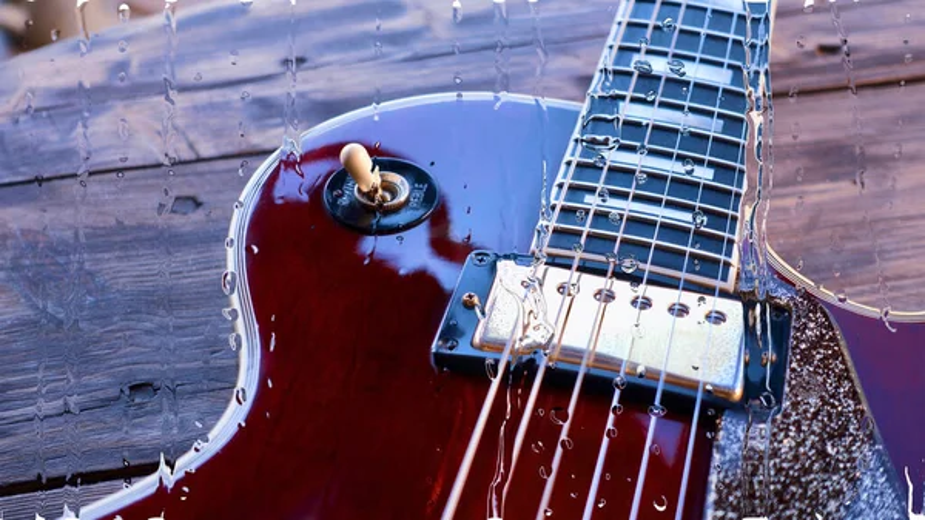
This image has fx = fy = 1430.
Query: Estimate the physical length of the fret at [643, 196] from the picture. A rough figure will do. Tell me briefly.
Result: Best guess, 5 cm.
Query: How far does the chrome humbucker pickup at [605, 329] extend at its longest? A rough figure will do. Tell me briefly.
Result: Roughly 9 cm.
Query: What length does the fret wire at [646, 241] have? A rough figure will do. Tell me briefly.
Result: 5 cm end to end.
